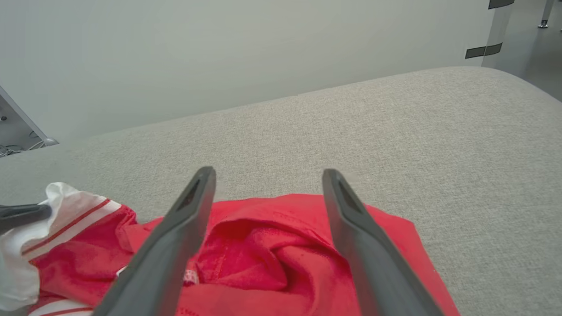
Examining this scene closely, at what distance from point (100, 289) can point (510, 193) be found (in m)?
0.328

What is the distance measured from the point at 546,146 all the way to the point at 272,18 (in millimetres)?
450

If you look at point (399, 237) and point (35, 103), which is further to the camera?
point (35, 103)

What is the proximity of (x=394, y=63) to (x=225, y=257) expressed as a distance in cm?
55.0

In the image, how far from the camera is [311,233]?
0.148 m

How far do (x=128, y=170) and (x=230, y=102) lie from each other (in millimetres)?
357

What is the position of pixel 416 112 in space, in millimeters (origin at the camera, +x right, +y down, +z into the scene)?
(157, -53, 322)

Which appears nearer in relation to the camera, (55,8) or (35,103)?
(55,8)

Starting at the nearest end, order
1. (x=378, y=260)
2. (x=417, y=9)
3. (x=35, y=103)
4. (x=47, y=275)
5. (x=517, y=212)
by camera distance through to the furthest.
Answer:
(x=378, y=260) < (x=47, y=275) < (x=517, y=212) < (x=417, y=9) < (x=35, y=103)

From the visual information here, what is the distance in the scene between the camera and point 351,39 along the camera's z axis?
53.8 centimetres

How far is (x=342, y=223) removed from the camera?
0.280 feet

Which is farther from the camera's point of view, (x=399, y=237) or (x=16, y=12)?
(x=16, y=12)

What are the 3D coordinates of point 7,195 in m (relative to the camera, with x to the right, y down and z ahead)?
(-0.392, 0.054, 0.346)

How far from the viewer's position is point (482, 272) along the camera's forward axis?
0.185 meters

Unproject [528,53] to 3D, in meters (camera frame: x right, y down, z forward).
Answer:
(0.972, -0.412, 1.083)

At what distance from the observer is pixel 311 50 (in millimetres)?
556

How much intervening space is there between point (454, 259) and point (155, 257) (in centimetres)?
20.2

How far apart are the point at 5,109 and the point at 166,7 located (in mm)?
2376

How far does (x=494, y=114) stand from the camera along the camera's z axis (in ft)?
0.988

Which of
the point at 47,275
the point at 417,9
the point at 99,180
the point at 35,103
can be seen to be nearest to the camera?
the point at 47,275

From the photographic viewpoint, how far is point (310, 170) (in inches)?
10.84

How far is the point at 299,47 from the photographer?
55.1cm

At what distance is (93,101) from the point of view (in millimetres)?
658
